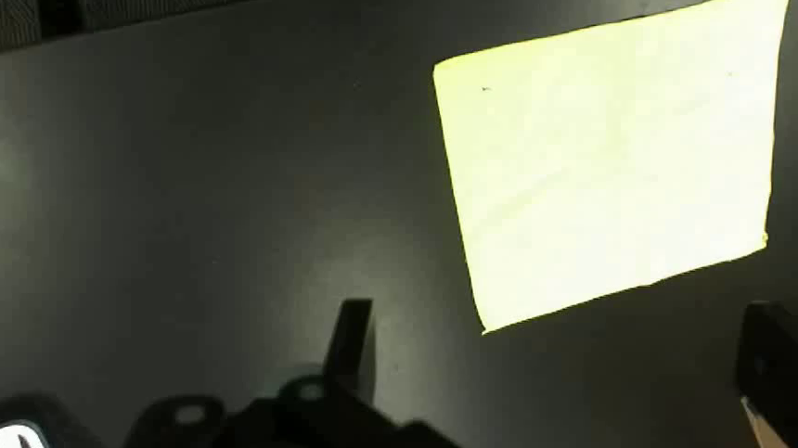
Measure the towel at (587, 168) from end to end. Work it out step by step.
Actual span: about 36.1 cm
Endpoints: (454, 199), (774, 125)
Apparent span = sqrt((774 - 454)^2 + (199 - 125)^2) = 328 px
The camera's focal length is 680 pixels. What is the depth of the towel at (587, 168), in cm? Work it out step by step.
Depth = focal length * actual span / apparent span = 680 * 36.1 / 328 = 74.8 cm
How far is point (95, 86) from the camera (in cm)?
54.4
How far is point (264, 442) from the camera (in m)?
0.110
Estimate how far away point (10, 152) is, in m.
0.551
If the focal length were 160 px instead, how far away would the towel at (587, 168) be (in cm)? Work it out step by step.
Depth = focal length * actual span / apparent span = 160 * 36.1 / 328 = 17.6 cm
